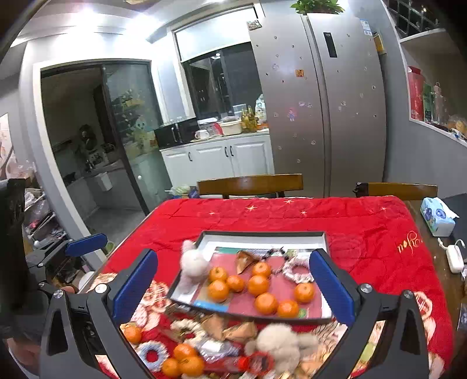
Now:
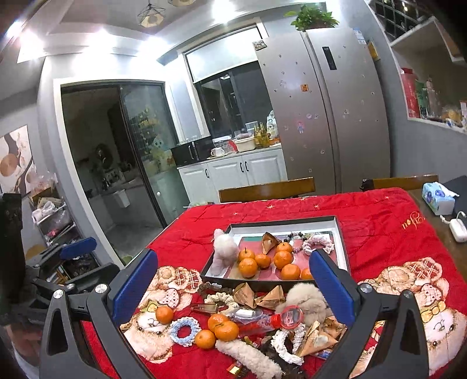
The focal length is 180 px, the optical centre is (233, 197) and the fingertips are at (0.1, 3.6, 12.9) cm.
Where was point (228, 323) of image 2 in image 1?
[194, 359]
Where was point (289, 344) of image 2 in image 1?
out of view
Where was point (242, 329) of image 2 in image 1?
[209, 365]
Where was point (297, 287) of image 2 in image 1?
[270, 330]
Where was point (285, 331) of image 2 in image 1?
[253, 374]
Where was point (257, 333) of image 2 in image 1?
[224, 371]
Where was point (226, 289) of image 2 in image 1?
[194, 313]
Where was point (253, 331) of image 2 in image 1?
[219, 369]
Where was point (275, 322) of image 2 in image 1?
[242, 366]
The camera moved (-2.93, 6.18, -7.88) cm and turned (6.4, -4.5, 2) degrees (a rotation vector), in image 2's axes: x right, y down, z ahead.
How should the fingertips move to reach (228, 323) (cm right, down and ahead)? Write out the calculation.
Match in image 1: (194, 359)
Lens distortion: too large to triangulate
Depth by eye ≈ 23.2 cm
Right of the camera ≈ -0.7 cm
Down from the camera ≈ 19.8 cm
From the fingertips = (right, down, depth) - fingertips = (-0.7, 19.8, 23.2) - (0.1, 3.6, 12.9) = (-0.8, 16.2, 10.3) cm
If I closed now, would that point be between the fingertips? no
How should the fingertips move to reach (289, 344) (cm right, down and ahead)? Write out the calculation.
Match in image 1: out of view, so can't triangulate
Depth by eye ≈ 19.2 cm
Right of the camera ≈ 8.5 cm
Down from the camera ≈ 22.1 cm
From the fingertips = (right, down, depth) - fingertips = (8.5, 22.1, 19.2) - (0.1, 3.6, 12.9) = (8.4, 18.5, 6.3) cm
If I closed now, would that point be between the fingertips? no
